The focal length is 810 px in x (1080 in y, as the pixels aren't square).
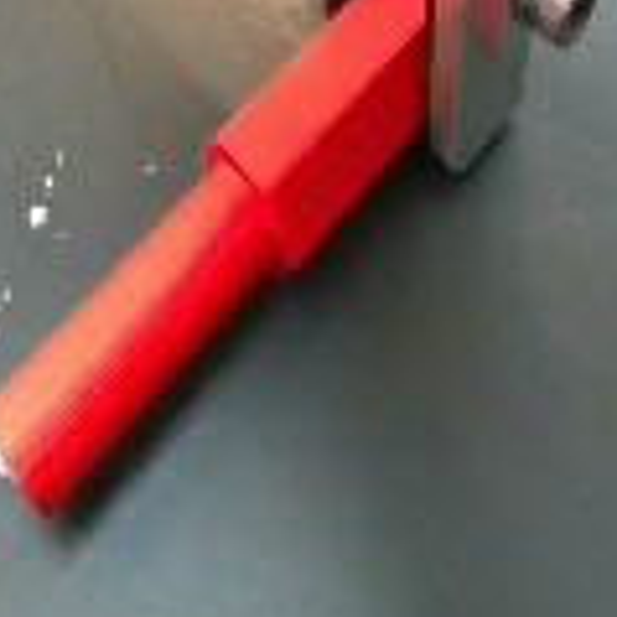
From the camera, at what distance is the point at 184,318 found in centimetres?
12.8

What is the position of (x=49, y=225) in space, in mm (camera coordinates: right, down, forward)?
(-45, -11, 145)

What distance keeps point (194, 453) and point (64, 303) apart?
0.102 feet

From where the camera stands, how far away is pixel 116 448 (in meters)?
0.129

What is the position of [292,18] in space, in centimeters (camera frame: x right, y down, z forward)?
(-0.3, -4.3, 15.9)

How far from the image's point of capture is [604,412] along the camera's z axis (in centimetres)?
12.6

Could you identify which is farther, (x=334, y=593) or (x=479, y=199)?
(x=479, y=199)

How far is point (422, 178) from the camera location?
0.143m

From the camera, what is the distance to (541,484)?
0.401 feet

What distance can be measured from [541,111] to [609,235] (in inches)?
0.89

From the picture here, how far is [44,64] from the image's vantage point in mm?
159

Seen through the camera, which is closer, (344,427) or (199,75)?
(344,427)

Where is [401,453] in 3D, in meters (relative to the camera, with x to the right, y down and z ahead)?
(0.015, 0.017, 0.126)

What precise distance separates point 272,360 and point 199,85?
0.046 meters

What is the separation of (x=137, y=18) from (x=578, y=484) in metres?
0.106

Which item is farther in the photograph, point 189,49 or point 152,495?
point 189,49

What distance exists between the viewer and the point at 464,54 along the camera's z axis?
0.128m

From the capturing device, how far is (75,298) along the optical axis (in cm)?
14.0

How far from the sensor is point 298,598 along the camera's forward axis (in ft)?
0.391

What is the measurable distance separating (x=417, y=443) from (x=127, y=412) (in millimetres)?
45
